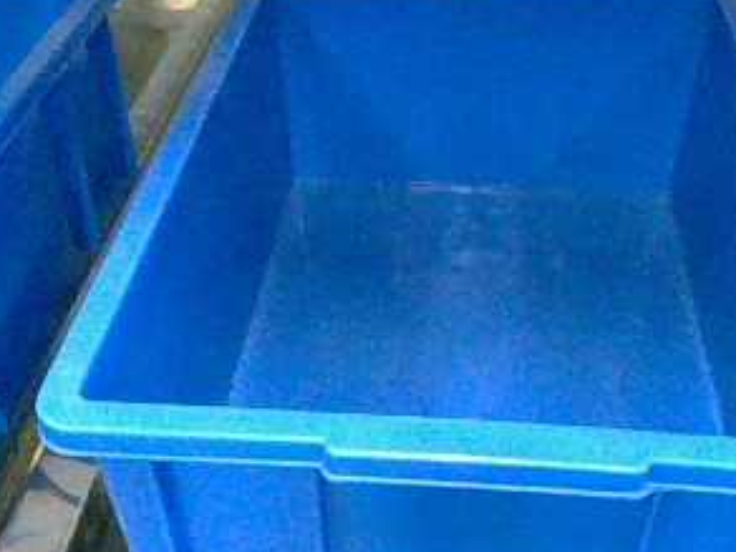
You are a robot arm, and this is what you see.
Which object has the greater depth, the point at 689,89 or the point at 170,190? The point at 689,89 sits farther back.
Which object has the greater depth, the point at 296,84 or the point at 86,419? The point at 296,84 sits farther back.
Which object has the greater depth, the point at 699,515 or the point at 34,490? The point at 34,490 sits farther back.
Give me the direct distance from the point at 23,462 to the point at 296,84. About 39.4 cm, straight-line.
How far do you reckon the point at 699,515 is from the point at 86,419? They're about 23.8 cm apart.
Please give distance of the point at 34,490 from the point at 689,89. They're about 55.4 cm apart.
